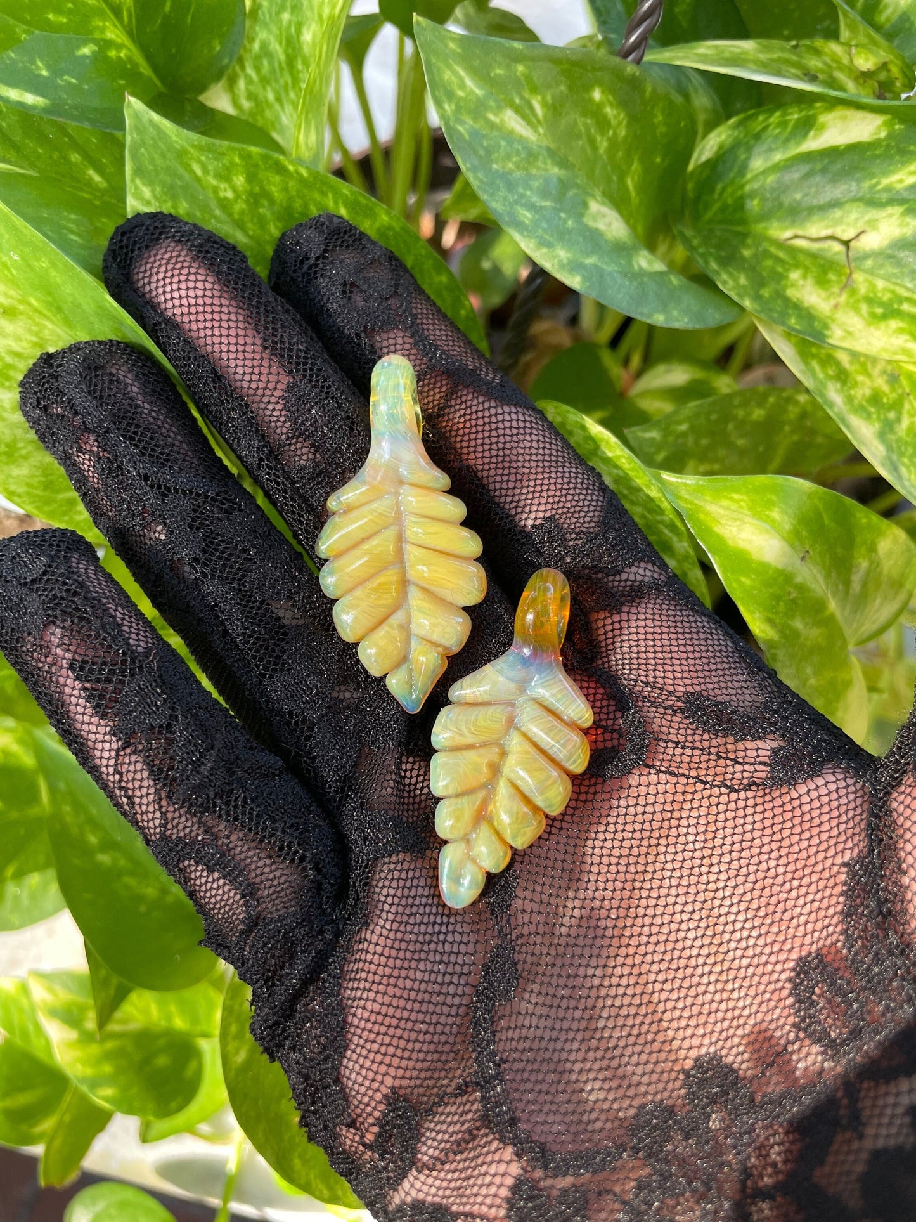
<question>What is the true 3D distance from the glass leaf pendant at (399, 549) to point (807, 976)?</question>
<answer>7.8cm</answer>
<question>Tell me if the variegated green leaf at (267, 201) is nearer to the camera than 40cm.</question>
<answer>yes</answer>
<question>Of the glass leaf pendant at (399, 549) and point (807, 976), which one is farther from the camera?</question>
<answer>the glass leaf pendant at (399, 549)</answer>
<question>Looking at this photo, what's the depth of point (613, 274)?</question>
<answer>18.6cm</answer>
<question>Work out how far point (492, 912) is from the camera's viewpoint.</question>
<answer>17.9cm</answer>
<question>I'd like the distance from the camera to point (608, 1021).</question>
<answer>17.4cm</answer>
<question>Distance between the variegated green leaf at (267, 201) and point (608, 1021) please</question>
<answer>12.5cm</answer>
